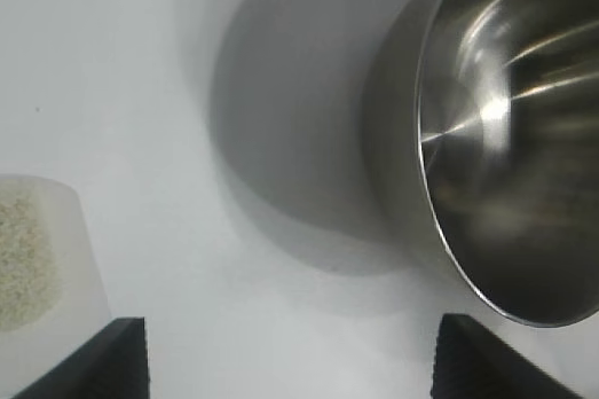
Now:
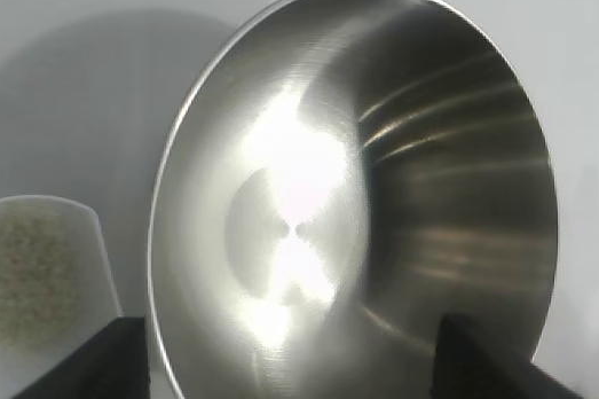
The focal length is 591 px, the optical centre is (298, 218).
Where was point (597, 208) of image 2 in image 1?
hidden
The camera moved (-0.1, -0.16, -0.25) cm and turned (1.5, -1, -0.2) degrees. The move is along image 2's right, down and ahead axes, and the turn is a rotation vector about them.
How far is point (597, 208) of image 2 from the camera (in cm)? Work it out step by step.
In image 1: hidden, so can't triangulate
Depth ≈ 41.3 cm
